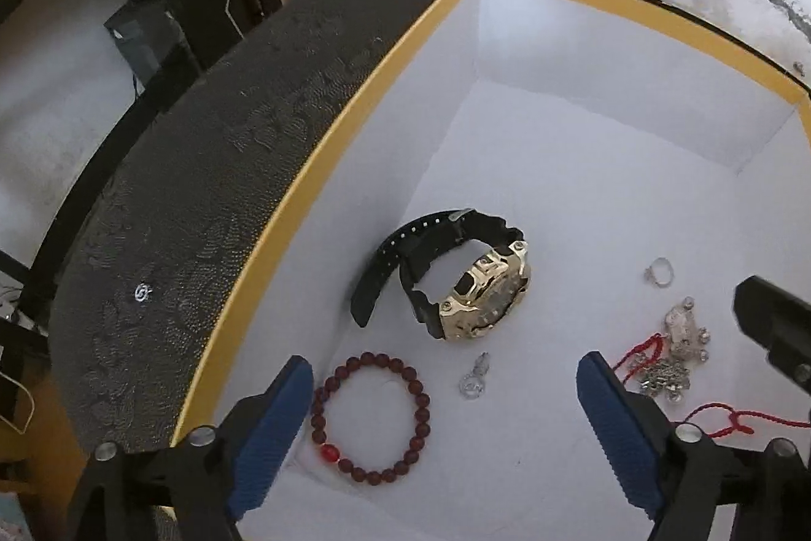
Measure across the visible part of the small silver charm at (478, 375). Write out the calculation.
Real span: about 2.2 cm
Endpoints: (463, 397), (489, 362)
Span in pixels = sqrt((489 - 463)^2 + (397 - 362)^2) = 44 px
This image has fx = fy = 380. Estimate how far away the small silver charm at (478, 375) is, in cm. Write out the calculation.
Distance from the camera = focal length * real span / span in pixels = 380 * 2.2 / 44 = 19.0 cm
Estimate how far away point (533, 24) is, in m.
0.211
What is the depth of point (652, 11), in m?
0.166
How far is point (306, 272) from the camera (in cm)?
13.4
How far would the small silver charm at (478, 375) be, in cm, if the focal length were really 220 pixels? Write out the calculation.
Distance from the camera = focal length * real span / span in pixels = 220 * 2.2 / 44 = 11.0 cm
